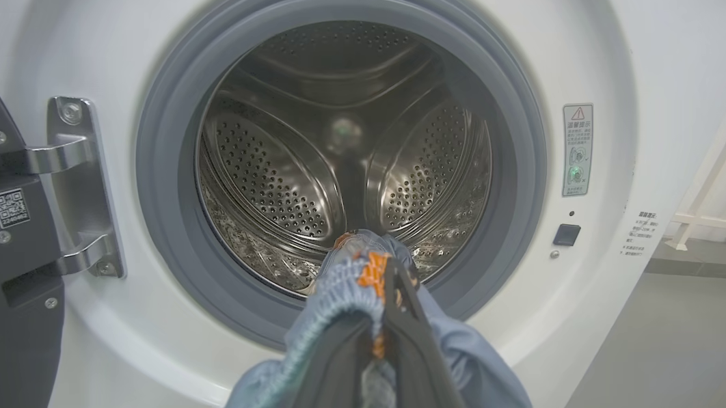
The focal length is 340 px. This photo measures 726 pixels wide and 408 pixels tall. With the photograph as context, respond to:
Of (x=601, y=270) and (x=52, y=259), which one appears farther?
(x=601, y=270)

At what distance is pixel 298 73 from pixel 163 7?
350 millimetres

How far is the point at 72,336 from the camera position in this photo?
0.275 meters

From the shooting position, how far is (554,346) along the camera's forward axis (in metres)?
0.333

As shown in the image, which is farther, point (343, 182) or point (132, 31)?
point (343, 182)

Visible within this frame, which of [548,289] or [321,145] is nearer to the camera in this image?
[548,289]

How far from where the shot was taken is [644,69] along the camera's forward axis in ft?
0.743

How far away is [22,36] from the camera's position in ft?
0.641

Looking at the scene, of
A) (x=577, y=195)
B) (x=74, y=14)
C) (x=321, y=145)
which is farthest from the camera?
(x=321, y=145)

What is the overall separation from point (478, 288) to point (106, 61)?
34.0cm

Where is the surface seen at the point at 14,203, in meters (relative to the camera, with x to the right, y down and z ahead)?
(-0.202, 0.000, 0.198)

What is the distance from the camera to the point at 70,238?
0.249m

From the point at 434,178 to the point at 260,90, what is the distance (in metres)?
0.350

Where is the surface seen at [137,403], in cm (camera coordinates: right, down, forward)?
(-20.4, 18.1, 30.8)

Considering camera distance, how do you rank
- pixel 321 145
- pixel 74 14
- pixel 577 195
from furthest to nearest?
pixel 321 145 > pixel 577 195 > pixel 74 14

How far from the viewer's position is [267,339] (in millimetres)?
315

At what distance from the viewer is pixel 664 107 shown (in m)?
0.240

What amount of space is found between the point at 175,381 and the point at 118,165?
0.654 feet

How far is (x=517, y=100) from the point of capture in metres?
0.243

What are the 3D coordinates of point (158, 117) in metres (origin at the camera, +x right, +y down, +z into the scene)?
(-0.139, -0.059, 0.236)

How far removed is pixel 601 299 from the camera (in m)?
0.314

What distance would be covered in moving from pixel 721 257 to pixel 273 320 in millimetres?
1735

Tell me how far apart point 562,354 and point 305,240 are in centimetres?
48.2
